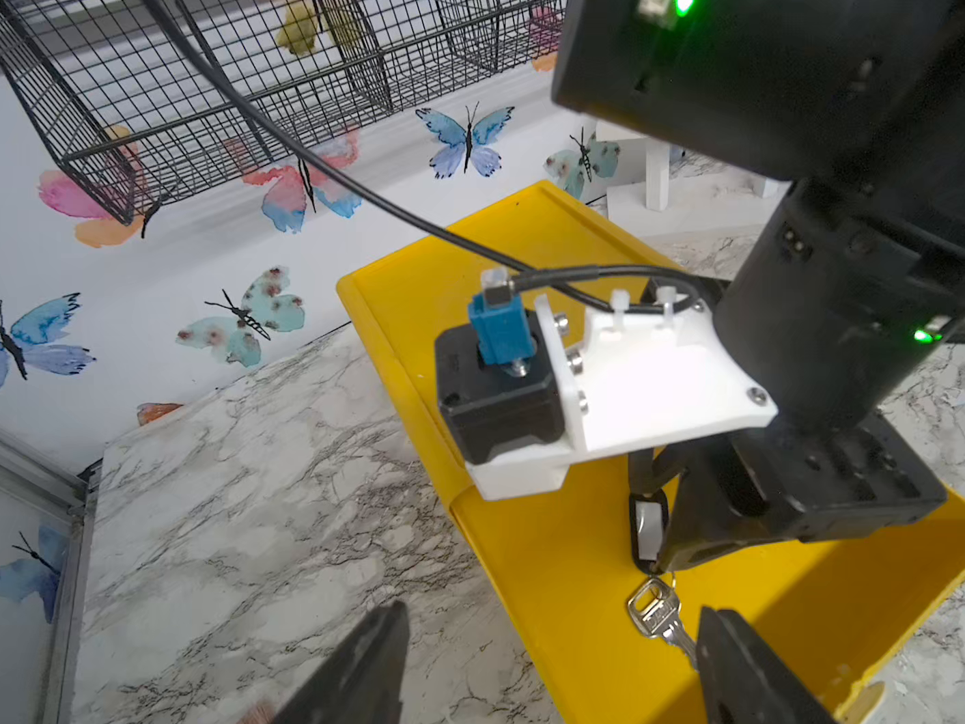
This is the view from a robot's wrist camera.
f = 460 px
hand lateral shift for the key @ (656, 614): Right: 2.2 inches.
fingers to the key @ (656, 614) forward along the gripper's axis: 3.7 inches.
